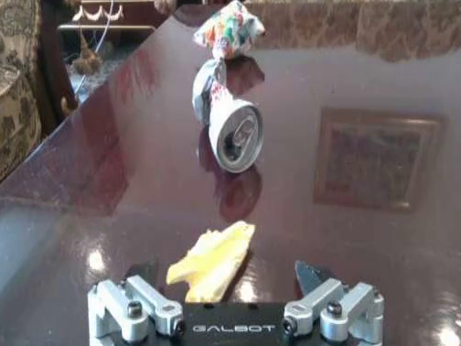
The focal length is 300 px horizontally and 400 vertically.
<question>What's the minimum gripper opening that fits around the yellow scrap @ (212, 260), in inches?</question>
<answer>1.5 inches</answer>
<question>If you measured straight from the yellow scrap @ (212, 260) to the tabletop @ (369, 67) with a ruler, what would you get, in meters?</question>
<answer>0.367 meters</answer>
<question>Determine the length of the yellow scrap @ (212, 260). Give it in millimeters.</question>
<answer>69 millimeters</answer>
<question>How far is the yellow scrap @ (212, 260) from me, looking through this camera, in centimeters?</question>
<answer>22.1 centimeters</answer>
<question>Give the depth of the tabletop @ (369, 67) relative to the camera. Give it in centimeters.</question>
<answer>44.5 centimeters</answer>
